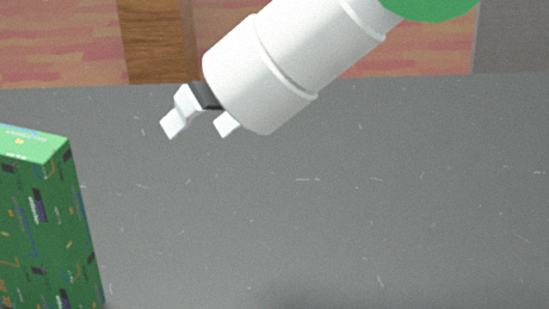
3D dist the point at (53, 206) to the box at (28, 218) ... 3.6 centimeters
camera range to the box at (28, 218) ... 72.2 centimeters
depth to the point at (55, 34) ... 262.7 centimeters
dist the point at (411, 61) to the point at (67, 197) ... 181.5 centimeters
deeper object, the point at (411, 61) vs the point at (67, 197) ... the point at (411, 61)
